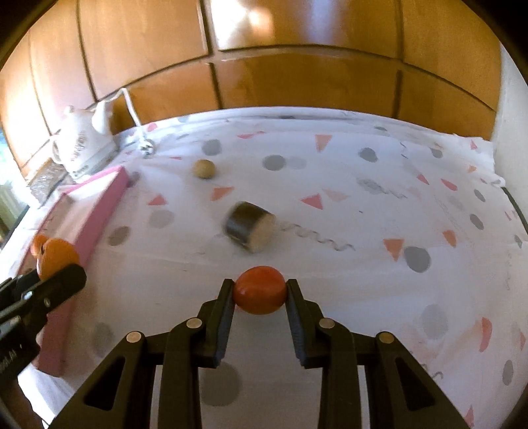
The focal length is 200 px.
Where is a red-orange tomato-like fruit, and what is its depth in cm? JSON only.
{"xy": [259, 291], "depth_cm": 10.4}
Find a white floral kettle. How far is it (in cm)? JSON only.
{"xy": [98, 149], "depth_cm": 32.7}
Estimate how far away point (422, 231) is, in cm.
16.0
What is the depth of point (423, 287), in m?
0.123
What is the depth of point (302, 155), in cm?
25.9
